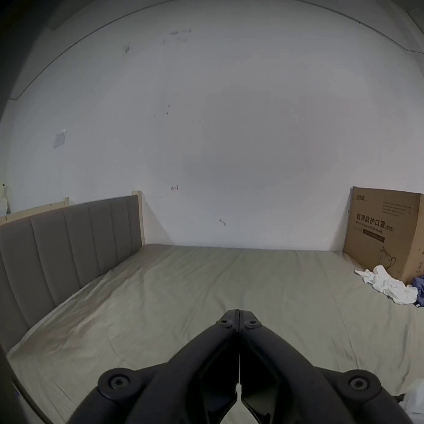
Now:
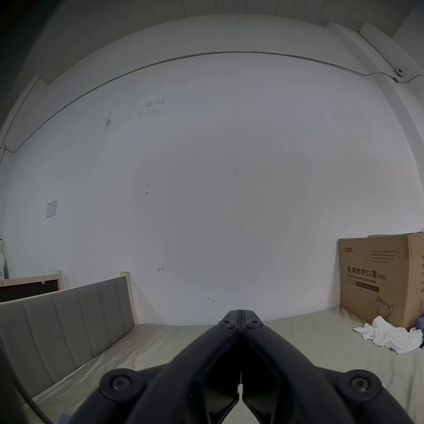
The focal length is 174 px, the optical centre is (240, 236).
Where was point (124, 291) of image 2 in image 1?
[135, 209]
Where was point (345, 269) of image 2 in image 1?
[354, 216]
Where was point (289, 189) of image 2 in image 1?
[314, 127]
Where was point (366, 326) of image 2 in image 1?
[367, 271]
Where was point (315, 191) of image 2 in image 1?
[338, 135]
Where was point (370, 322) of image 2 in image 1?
[371, 269]
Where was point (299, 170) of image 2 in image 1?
[326, 112]
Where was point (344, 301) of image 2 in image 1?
[348, 246]
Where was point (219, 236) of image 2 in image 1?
[238, 160]
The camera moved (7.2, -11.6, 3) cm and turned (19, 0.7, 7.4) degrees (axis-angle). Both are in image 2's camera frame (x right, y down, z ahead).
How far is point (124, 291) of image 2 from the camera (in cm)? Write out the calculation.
Match in image 1: (135, 209)
Lens distortion: too large to triangulate
Depth by eye: about 94.7 cm
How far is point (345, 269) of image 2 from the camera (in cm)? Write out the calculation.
Match in image 1: (354, 216)
Lens distortion: too large to triangulate
Depth by eye: about 103.3 cm
